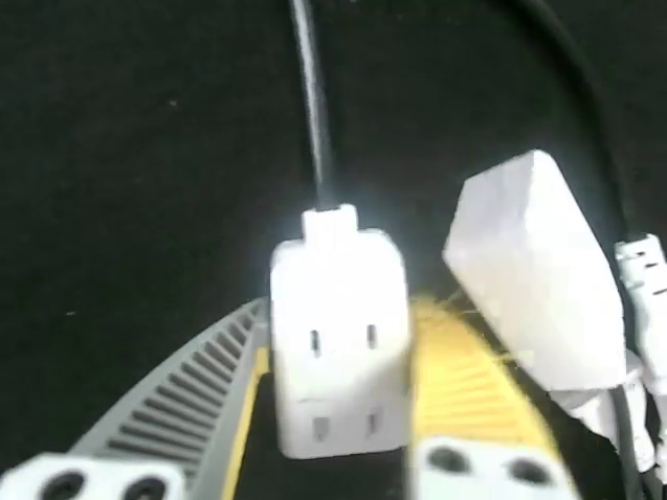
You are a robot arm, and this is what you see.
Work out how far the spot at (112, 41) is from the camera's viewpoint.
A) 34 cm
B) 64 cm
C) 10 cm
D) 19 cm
C)
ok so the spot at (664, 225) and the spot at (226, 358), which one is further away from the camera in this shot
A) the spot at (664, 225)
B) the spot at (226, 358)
A)
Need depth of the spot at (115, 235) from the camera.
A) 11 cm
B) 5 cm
A)
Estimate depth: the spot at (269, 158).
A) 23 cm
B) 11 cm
B)
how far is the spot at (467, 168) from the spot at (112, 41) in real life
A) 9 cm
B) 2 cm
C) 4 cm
A)
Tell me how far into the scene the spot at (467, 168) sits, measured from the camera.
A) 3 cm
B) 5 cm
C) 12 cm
C)
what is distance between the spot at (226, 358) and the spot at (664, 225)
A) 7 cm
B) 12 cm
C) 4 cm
B)
